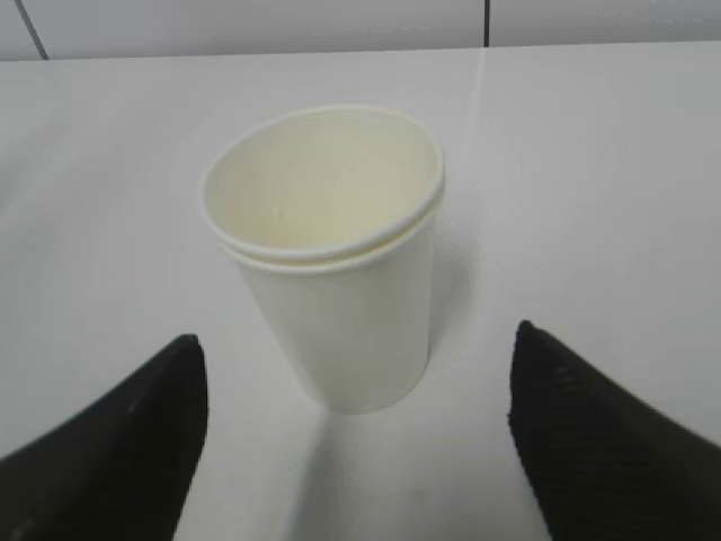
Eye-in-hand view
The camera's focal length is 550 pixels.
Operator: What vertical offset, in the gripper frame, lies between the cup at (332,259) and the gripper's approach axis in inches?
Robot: up by 0.4
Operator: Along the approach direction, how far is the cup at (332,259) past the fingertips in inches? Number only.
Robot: 1.2
